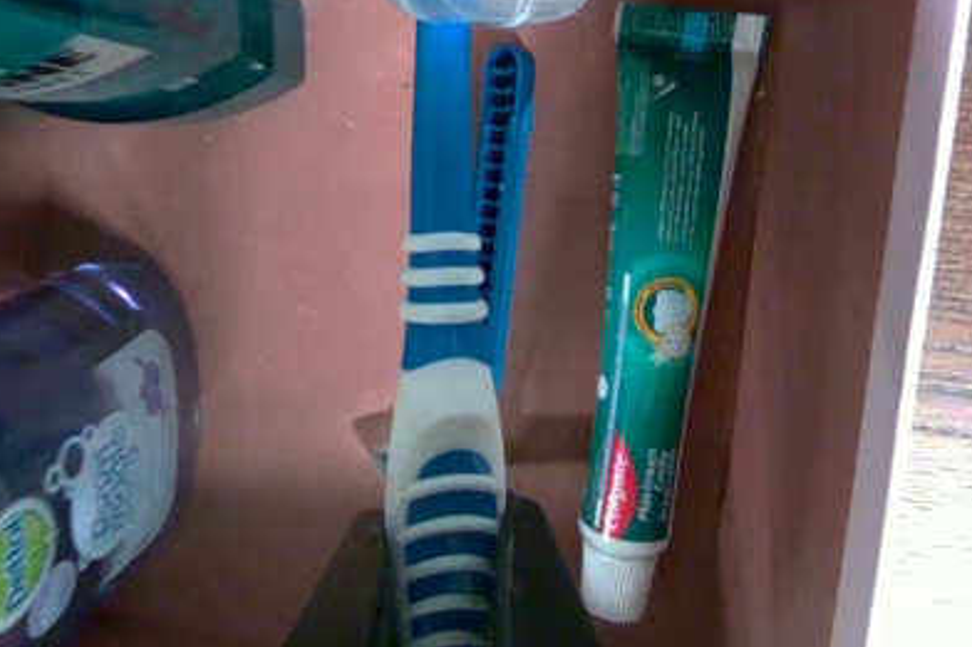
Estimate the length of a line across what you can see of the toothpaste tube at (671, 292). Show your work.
Real span ~ 13.9 cm
Endpoints: (649, 594), (692, 13)
Span in pixels = sqrt((692 - 649)**2 + (594 - 13)**2) = 583 px
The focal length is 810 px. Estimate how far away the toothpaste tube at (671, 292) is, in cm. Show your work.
Distance = focal length * real span / span in pixels = 810 * 13.9 / 583 = 19.3 cm
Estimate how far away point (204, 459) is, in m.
0.23
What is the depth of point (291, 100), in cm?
21.2
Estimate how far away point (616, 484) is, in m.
0.19
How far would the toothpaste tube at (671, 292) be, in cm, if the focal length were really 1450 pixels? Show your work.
Distance = focal length * real span / span in pixels = 1450 * 13.9 / 583 = 34.6 cm
